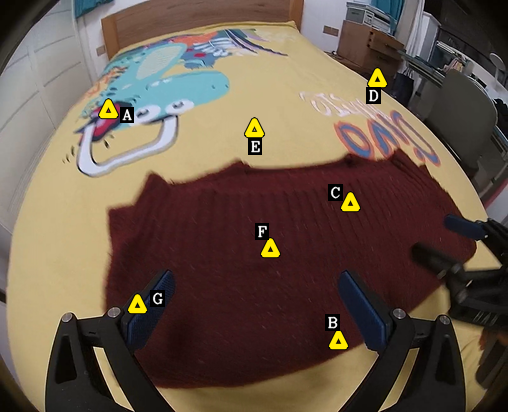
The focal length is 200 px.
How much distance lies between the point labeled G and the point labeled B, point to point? 16.8 centimetres
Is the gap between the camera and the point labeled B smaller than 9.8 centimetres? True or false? False
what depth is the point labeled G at 6.9 centimetres
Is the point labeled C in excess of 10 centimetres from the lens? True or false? True
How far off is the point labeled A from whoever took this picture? 38.2 centimetres
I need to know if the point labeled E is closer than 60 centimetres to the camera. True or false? True
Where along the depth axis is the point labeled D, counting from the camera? 116.7 centimetres
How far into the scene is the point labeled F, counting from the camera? 17.9 centimetres
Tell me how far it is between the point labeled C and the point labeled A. 63.0 centimetres
